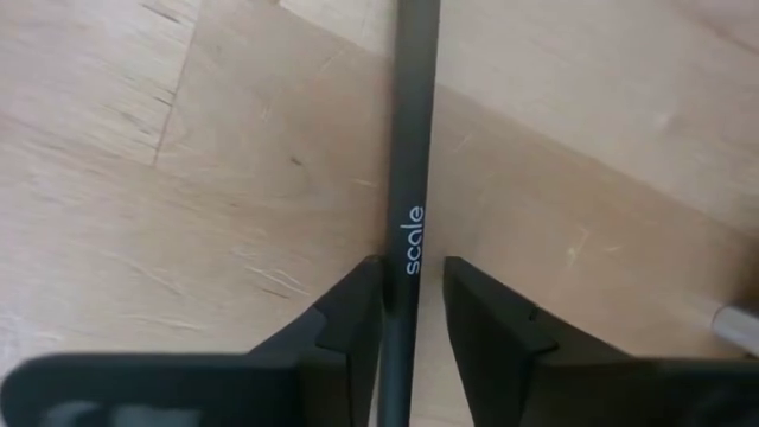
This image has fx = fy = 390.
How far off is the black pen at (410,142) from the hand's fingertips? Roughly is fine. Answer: About 4 centimeters.
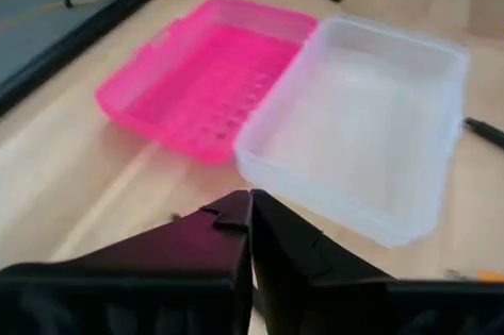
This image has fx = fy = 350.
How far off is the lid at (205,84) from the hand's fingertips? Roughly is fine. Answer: About 25 centimeters.
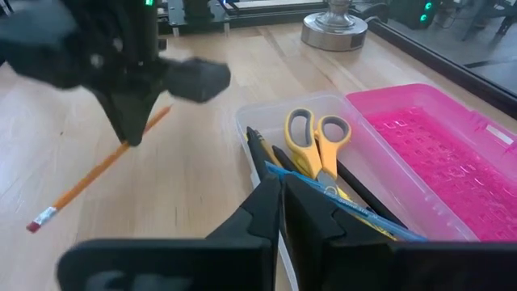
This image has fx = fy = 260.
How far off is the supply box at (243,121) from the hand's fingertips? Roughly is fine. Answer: About 20 centimeters.
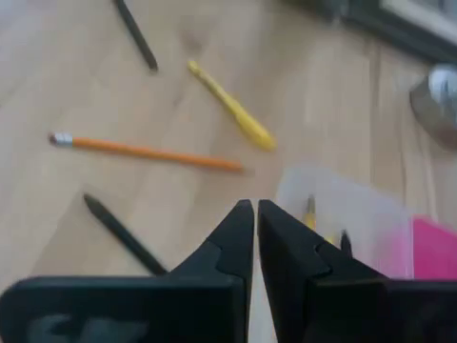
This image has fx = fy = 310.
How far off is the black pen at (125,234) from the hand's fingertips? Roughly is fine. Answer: About 16 centimeters.
